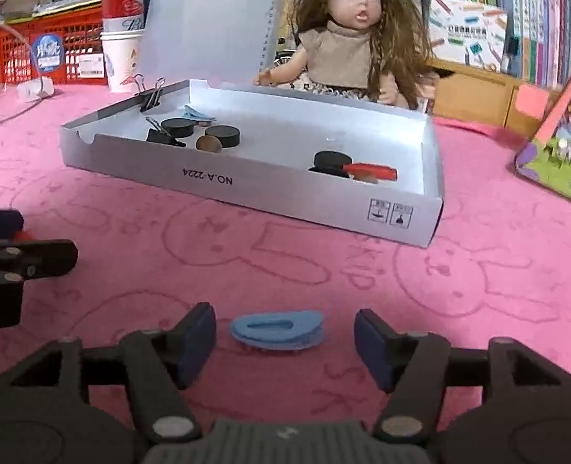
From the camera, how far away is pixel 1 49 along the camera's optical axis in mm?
630

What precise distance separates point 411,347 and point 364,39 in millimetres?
452

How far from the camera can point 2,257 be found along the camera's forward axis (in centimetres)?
13.4

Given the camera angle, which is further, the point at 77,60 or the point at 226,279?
the point at 77,60

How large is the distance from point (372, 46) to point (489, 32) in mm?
194

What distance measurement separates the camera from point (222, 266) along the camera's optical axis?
0.211 meters

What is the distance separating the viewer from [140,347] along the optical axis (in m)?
0.084

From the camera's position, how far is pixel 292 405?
5.58 inches

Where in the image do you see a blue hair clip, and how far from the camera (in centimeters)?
[276,330], 16.3 centimeters

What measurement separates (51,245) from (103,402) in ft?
0.293

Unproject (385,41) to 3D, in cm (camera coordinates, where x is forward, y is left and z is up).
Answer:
(44.0, -12.6, 23.8)

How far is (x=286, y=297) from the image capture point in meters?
0.195

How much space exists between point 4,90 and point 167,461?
82.7cm

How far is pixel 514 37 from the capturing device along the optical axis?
0.456 m

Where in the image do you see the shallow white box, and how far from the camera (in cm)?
(241, 196), 26.0 cm

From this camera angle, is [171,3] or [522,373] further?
[171,3]

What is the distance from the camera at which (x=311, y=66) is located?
0.493 meters

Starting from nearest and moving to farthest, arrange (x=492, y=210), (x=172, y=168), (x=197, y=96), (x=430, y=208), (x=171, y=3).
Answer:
(x=430, y=208)
(x=172, y=168)
(x=492, y=210)
(x=197, y=96)
(x=171, y=3)

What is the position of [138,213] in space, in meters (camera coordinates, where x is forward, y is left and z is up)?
(0.247, 0.097, 0.012)
